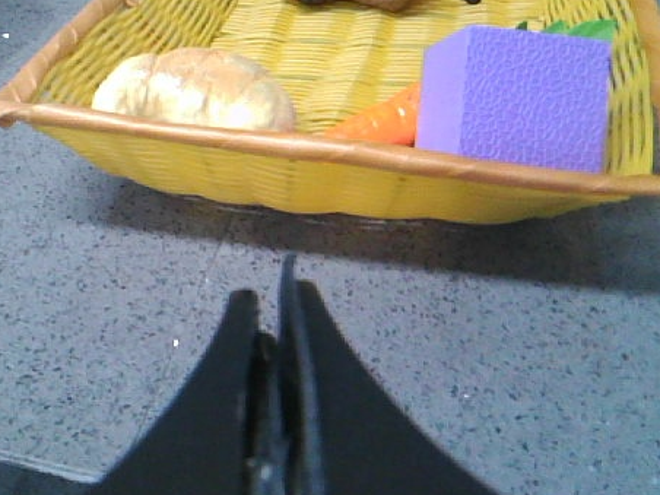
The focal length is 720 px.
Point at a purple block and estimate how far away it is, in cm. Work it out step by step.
Pixel: (510, 95)
Endpoints: (423, 86), (606, 106)
Size in the image = √((606 - 423)² + (106 - 86)²) = 184 px
Real size ≈ 7.8 cm
Depth = focal length · real size / size in the image = 720 · 7.8 / 184 = 30.5 cm
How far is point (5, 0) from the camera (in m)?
0.57
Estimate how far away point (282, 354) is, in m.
0.10
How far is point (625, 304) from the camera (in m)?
0.30
